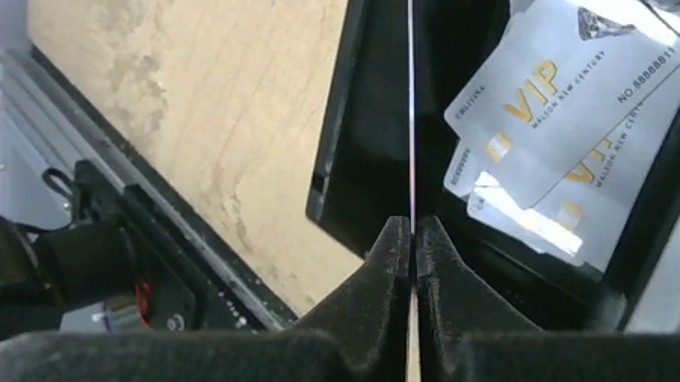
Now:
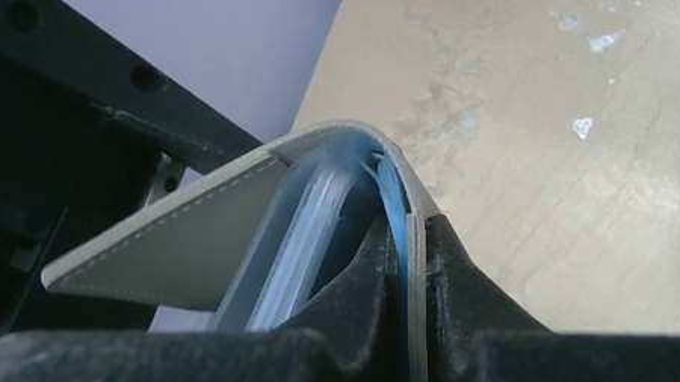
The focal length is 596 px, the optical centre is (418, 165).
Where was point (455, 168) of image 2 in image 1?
[165, 33]
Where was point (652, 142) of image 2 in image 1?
[337, 16]
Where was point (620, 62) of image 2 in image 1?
out of view
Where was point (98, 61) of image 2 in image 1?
moved
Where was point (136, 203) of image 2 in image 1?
out of view
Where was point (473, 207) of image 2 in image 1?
[184, 87]
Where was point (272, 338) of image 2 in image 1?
on the gripper
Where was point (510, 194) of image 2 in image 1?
[212, 73]
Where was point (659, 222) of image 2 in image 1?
hidden
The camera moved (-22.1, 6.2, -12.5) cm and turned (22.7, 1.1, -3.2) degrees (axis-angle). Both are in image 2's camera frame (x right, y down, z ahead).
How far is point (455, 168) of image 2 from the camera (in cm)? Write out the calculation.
In image 1: (165, 33)
Lens distortion: small
Without the rotation = (165, 33) rotated by (-22.7, -1.1, 3.2) degrees = (156, 258)
Disparity in x = 156 - 455 = -299 px
Pixels from centre = 156 - 418 = -262 px
Depth = (focal length * move right - pixels from centre * move ahead) / disparity = (596 * (-22.1) - (-262) * (-12.5)) / (-299) = (-13171.6 - 3275) / (-299) = -16446.6 / (-299) = 55.0 cm
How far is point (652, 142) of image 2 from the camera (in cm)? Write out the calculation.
In image 1: (337, 16)
Lens distortion: small
Without the rotation = (337, 16) rotated by (-22.7, -1.1, 3.2) degrees = (329, 251)
Disparity in x = 329 - 652 = -323 px
Pixels from centre = 329 - 418 = -89 px
Depth = (focal length * move right - pixels from centre * move ahead) / disparity = (596 * (-22.1) - (-89) * (-12.5)) / (-323) = (-13171.6 - 1112.5) / (-323) = -14284.1 / (-323) = 44.2 cm
